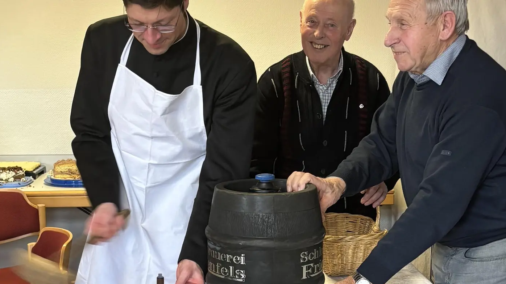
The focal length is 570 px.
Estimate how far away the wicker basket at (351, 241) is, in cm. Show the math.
Endpoints: (347, 213), (347, 275)
True size ≈ 17.3 cm
Size in pixels = 275 - 213 = 62 px
Distance from the camera = focal length * true size / size in pixels = 570 * 17.3 / 62 = 159.0 cm
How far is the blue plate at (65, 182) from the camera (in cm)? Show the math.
Endpoints: (43, 180), (83, 185)
True size ≈ 24.3 cm
Size in pixels = sqrt((83 - 43)^2 + (185 - 180)^2) = 40 px
Distance from the camera = focal length * true size / size in pixels = 570 * 24.3 / 40 = 346.3 cm
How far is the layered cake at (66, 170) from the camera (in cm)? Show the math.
Endpoints: (51, 175), (80, 175)
True size ≈ 17.8 cm
Size in pixels = 80 - 51 = 29 px
Distance from the camera = focal length * true size / size in pixels = 570 * 17.8 / 29 = 349.9 cm
